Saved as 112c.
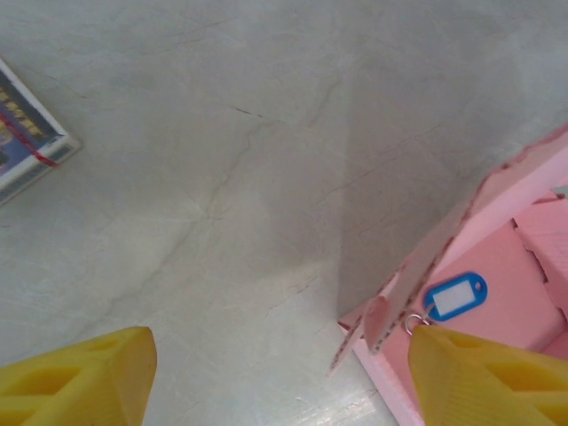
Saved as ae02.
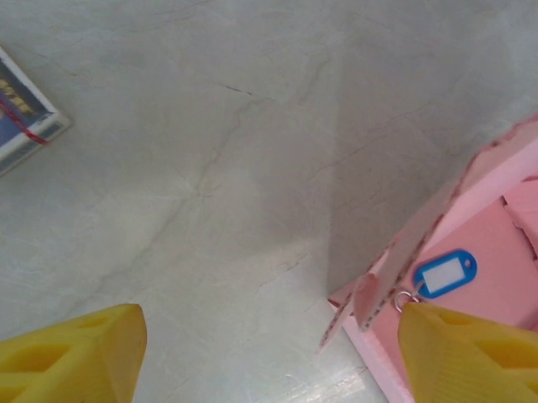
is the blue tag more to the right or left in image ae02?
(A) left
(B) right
(B)
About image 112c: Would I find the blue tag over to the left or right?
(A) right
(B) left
(A)
